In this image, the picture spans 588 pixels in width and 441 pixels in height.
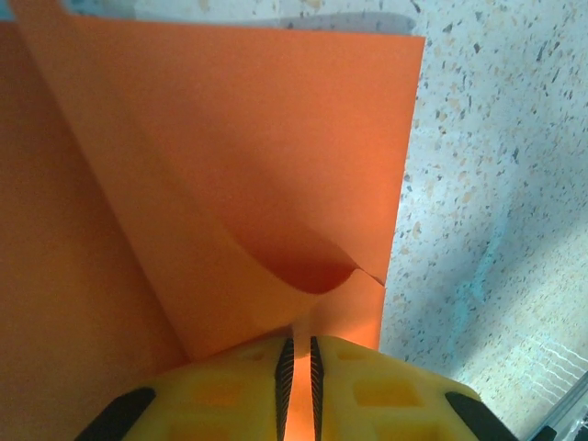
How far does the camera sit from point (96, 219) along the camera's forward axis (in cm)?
5.5

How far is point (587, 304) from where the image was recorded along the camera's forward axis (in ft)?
0.93

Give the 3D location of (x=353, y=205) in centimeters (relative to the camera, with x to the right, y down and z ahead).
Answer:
(1.4, -0.3, 8.5)

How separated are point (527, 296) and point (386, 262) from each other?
135 millimetres

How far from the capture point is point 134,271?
6.2cm

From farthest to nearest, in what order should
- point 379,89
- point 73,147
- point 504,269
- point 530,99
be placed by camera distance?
point 504,269, point 530,99, point 379,89, point 73,147

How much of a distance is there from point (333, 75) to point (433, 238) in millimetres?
67

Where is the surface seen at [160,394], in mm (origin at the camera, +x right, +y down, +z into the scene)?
(-23, 30, 61)

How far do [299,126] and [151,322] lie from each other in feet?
0.15

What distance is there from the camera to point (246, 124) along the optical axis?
0.06m

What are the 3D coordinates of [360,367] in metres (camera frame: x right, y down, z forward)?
(0.013, 0.029, 0.071)

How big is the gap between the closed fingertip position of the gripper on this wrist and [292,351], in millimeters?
5

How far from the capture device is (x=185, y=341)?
2.88 inches

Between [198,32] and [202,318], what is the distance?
0.172 ft

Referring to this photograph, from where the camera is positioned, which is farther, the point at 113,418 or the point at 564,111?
the point at 564,111

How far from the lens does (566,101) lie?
0.13 m

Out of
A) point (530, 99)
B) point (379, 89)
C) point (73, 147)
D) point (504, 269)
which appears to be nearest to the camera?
point (73, 147)

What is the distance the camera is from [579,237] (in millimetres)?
204

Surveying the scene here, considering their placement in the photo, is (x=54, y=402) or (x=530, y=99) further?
(x=530, y=99)

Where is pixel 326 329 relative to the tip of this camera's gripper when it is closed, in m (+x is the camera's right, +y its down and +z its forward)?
(0.008, -0.004, 0.005)

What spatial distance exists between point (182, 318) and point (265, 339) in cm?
2.3

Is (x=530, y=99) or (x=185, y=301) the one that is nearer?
(x=185, y=301)

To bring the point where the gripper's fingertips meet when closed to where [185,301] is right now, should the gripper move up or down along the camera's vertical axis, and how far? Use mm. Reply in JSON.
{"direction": "up", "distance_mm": 18}

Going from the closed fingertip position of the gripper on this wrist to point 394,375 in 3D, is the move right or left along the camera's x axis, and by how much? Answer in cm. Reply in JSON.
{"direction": "right", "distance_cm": 1.8}

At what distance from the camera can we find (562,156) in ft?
0.48

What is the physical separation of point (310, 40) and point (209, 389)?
0.07 meters

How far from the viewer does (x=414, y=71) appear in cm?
8.0
